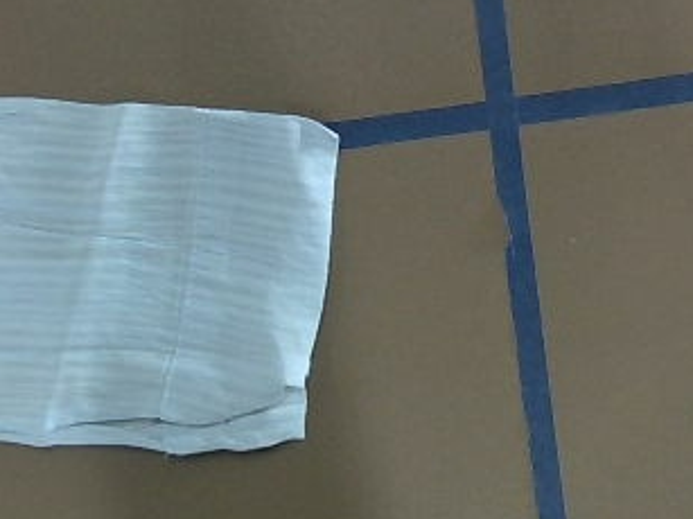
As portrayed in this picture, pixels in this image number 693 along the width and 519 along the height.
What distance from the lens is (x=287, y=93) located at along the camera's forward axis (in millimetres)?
366

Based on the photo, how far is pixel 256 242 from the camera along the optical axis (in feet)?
1.20

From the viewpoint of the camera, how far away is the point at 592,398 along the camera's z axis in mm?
360

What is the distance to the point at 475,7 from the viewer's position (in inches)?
14.09

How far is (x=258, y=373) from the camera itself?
1.197 ft

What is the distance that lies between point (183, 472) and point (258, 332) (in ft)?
0.19

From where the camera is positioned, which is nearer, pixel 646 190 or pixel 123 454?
pixel 646 190

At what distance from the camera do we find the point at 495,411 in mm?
364

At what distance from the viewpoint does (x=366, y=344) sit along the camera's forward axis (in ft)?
1.21

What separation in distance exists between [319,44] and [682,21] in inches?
4.91

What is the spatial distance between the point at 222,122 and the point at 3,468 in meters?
0.15

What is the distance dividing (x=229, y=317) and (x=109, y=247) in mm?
49

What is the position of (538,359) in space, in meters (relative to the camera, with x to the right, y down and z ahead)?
(0.067, 0.035, 0.361)

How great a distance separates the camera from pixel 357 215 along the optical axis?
0.37 meters

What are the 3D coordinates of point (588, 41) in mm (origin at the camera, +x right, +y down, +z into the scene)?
(83, -75, 355)

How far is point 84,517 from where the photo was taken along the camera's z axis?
38.1 centimetres

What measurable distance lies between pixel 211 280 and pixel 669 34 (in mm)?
179

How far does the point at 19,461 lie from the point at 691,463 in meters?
0.24

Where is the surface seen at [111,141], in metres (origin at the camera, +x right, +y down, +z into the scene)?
(-0.082, -0.041, 0.370)
